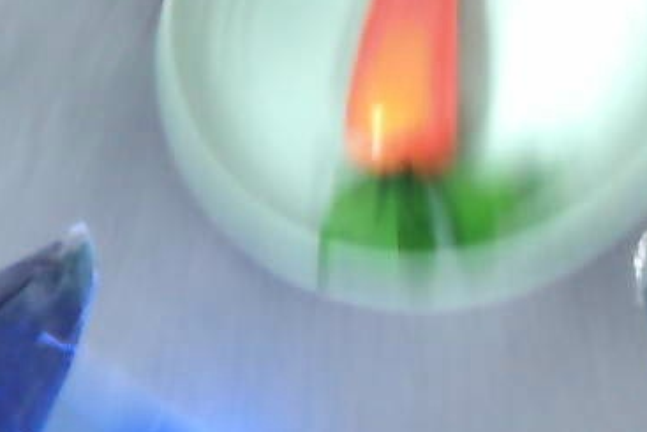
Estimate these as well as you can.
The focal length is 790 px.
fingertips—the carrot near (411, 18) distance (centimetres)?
I'd put it at 15.1 centimetres.

